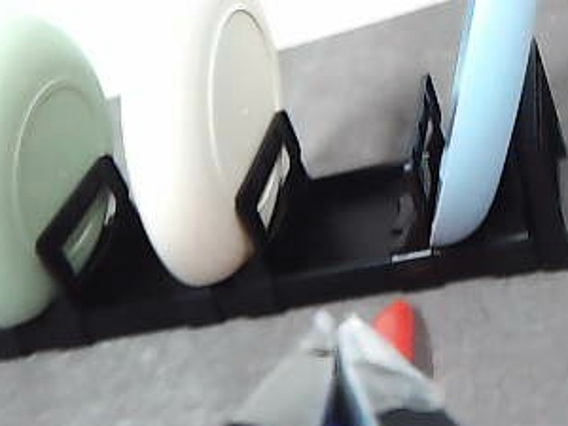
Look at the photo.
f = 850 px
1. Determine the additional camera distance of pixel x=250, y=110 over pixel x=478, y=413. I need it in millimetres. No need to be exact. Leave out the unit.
113
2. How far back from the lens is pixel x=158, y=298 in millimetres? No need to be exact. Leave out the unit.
518
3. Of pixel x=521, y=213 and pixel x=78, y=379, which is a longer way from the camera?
pixel x=78, y=379
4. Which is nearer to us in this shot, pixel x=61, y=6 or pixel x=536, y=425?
pixel x=536, y=425
